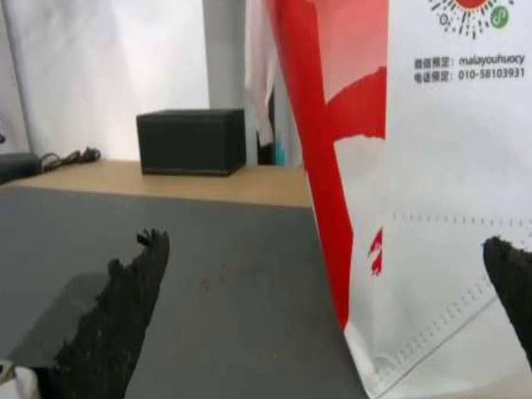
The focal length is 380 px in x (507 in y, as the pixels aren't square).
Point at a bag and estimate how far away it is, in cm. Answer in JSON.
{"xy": [474, 105], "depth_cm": 21.5}
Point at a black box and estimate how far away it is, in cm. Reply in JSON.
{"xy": [181, 142], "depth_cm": 78.8}
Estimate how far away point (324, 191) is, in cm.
25.6
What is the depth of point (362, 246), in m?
0.25
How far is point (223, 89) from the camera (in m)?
0.96
